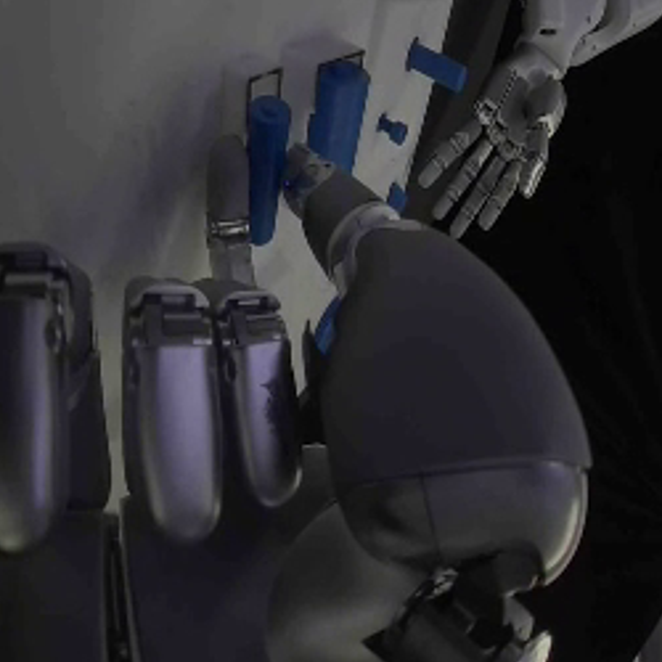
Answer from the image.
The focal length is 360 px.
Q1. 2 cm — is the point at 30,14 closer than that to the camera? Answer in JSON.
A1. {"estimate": false}

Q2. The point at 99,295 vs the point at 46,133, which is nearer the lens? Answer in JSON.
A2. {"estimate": "point at 46,133"}

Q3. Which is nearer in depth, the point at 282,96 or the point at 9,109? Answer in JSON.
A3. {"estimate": "point at 9,109"}

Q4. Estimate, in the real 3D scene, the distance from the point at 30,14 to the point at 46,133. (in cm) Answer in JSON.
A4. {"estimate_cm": 2.8}

